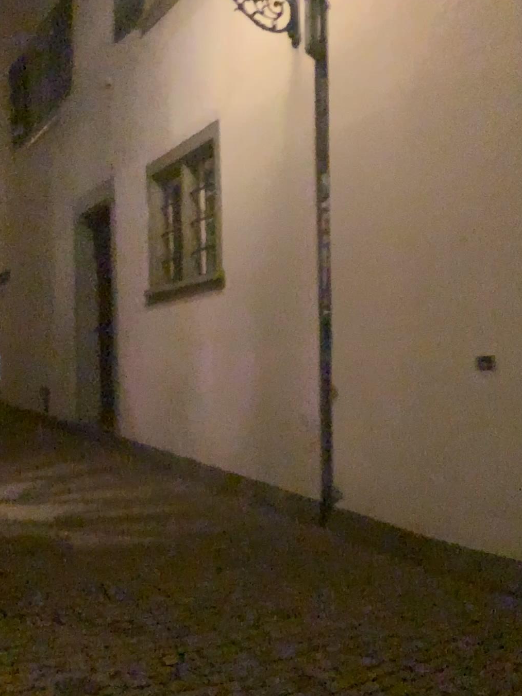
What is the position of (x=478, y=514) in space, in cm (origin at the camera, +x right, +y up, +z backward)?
(120, -92, -456)

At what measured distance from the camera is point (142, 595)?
437cm

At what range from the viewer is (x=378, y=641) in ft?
12.1

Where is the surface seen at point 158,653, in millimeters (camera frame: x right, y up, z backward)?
(-449, -1337, -3593)

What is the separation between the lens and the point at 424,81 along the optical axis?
4931 mm

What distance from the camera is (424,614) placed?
157 inches

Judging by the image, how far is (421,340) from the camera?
4941 millimetres

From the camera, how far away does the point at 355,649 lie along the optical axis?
143 inches

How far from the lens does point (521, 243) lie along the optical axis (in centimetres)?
431

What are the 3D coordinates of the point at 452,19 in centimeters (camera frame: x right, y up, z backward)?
(108, 185, -474)

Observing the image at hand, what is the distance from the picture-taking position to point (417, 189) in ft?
16.3

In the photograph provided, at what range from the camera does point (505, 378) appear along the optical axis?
4392mm
